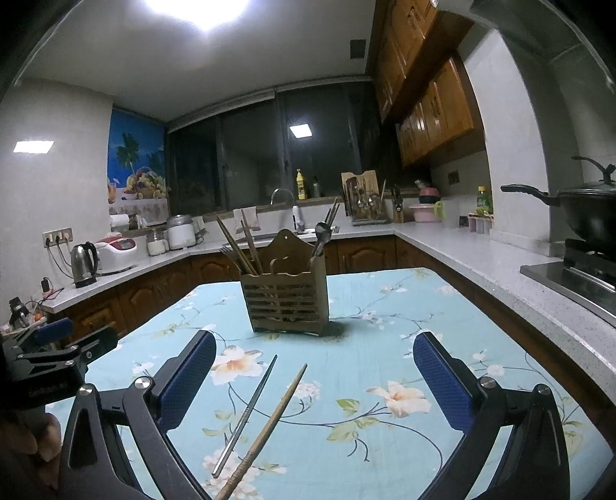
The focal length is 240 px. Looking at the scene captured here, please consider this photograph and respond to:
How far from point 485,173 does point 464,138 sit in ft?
1.10

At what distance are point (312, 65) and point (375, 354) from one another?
7.335 ft

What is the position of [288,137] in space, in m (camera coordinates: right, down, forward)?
(-0.234, -1.197, 2.002)

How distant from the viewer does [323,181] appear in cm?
201.6

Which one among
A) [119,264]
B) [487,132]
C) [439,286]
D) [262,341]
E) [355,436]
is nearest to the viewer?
[355,436]

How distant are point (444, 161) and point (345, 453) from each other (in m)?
1.86

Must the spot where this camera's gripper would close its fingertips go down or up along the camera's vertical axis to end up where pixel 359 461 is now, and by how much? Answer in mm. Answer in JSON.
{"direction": "down", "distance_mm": 143}

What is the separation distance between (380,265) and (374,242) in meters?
0.15

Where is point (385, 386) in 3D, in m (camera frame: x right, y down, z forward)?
(0.089, 0.151, 0.255)

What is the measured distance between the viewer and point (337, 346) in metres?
0.36

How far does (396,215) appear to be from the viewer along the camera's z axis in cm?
171.4

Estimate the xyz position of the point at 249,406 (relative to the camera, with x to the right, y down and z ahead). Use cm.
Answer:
(-7.8, 17.4, 24.5)

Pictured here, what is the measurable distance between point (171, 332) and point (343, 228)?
4.698ft

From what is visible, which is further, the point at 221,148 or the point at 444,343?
the point at 221,148

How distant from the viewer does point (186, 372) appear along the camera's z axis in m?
0.07

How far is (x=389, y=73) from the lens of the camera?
117.6cm

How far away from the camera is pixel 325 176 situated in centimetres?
200.8

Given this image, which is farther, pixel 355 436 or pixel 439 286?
pixel 439 286

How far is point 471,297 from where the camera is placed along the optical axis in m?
0.47

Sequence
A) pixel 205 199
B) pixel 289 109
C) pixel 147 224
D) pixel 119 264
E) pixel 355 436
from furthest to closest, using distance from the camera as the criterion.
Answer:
pixel 205 199, pixel 289 109, pixel 147 224, pixel 119 264, pixel 355 436

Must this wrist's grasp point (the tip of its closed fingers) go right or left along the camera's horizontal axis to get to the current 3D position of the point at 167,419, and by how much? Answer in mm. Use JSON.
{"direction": "left", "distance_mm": 49}

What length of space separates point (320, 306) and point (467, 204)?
1.43 m

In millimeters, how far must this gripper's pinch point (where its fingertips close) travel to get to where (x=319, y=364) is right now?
222

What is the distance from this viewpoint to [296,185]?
2.06 m

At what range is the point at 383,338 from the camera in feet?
1.20

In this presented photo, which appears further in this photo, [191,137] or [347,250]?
[191,137]

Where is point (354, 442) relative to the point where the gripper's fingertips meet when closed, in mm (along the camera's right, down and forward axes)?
(38, 138, 51)
